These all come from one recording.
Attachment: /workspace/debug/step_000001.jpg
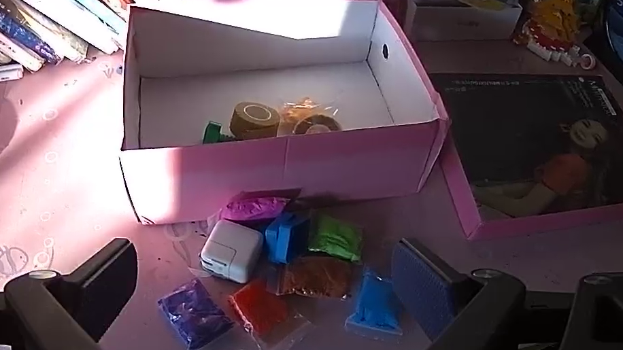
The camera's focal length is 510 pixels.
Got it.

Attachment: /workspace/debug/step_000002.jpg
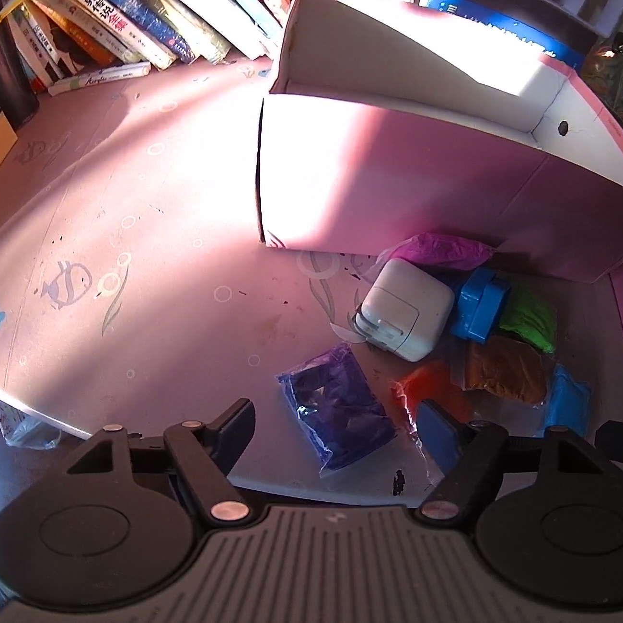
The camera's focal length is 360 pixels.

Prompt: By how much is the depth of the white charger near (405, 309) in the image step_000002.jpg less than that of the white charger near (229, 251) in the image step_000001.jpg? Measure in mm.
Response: 235 mm.

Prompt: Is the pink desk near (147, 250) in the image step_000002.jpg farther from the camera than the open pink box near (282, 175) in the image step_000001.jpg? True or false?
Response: False.

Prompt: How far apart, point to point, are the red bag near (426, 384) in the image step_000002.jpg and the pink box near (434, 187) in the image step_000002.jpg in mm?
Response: 103 mm.

